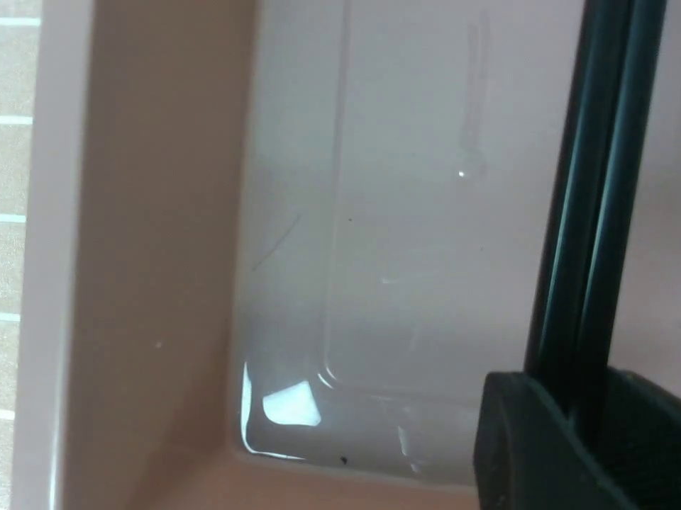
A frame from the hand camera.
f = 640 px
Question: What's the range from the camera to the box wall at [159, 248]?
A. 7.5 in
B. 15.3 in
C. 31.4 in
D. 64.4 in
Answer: A.

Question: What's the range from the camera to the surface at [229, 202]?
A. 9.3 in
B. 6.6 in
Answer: A.

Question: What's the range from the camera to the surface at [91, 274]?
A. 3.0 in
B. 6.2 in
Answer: B.

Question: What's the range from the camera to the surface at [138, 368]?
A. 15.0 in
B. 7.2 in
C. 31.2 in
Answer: B.

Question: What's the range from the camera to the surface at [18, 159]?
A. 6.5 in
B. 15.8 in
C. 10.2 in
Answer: C.

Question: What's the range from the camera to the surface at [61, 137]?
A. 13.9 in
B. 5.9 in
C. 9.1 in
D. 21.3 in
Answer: B.

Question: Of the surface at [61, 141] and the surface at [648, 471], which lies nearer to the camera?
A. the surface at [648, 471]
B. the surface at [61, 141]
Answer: A.

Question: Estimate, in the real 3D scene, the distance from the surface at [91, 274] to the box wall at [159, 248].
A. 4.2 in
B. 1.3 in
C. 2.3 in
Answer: B.

